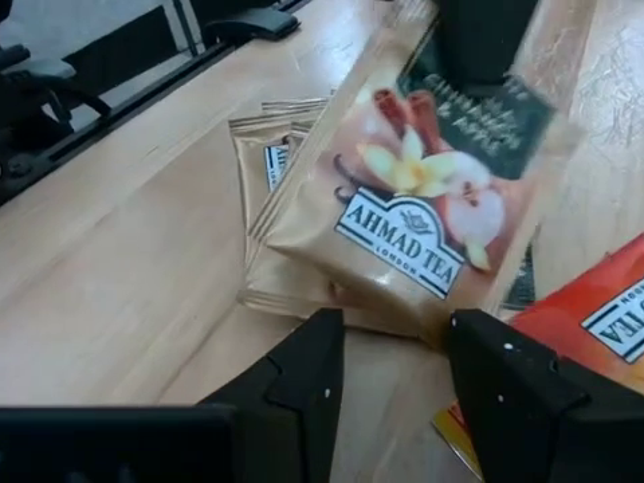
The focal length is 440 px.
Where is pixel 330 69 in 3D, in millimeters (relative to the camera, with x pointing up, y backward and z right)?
(85, -217, 5)

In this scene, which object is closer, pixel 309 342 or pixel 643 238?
pixel 309 342

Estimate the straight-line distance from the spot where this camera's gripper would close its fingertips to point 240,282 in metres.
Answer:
0.046

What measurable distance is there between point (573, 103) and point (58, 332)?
0.647ft

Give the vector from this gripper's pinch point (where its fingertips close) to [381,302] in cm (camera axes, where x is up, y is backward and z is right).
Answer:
(0.5, 0.5, -0.5)

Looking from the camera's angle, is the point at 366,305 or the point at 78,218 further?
the point at 78,218

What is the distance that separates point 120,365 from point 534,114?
12.7 cm

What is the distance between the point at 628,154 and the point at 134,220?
0.562ft

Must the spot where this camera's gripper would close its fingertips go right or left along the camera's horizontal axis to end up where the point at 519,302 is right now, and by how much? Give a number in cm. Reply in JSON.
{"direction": "right", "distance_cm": 3.2}

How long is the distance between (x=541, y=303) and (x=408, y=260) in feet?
0.104

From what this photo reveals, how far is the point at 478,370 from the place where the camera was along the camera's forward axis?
85 mm

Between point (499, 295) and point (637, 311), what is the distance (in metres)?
0.029

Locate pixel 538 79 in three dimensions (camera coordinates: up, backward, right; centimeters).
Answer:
(7.2, -18.8, 9.6)

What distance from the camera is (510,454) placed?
72 millimetres

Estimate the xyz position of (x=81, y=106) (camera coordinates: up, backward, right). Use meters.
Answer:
(0.063, -0.213, -0.112)

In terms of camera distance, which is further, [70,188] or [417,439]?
[70,188]

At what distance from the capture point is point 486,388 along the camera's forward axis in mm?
81

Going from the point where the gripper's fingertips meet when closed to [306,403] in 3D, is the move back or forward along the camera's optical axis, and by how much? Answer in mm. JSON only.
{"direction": "back", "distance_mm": 46}

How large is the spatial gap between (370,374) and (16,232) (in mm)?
131

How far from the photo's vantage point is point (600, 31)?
0.215 metres

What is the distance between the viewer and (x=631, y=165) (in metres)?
0.140

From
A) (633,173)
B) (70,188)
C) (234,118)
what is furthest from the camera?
(234,118)

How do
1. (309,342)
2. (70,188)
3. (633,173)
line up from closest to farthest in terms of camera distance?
(309,342) < (633,173) < (70,188)

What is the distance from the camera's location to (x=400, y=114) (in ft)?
0.359

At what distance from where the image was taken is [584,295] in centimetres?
9.4

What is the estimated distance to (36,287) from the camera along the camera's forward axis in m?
0.135

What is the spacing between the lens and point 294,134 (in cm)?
15.7
